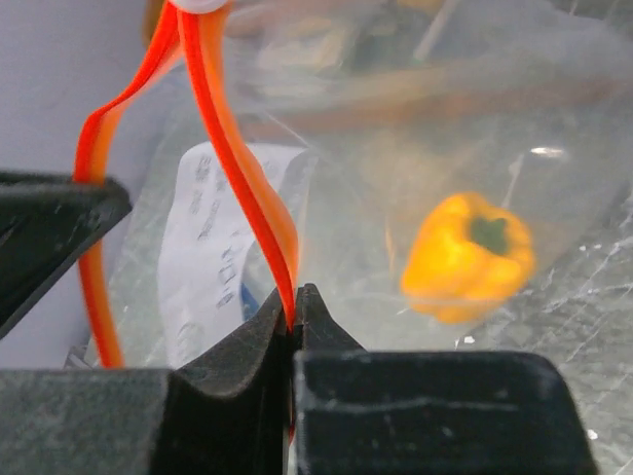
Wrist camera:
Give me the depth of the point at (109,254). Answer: about 26.9 inches
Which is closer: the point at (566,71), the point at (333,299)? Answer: the point at (566,71)
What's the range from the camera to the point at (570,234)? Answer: about 14.7 inches
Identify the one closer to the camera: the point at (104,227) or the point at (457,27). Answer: the point at (104,227)
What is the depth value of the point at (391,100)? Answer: about 18.9 inches
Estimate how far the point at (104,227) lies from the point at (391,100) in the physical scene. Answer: about 14.8 inches
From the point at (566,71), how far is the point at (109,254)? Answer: about 25.2 inches
